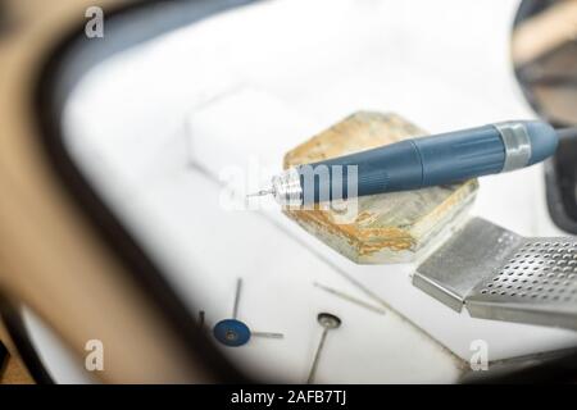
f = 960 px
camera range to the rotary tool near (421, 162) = 20.1 inches.
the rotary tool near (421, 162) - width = 1.0 inches.
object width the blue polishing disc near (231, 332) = 0.8 inches.
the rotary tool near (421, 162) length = 7.0 inches.
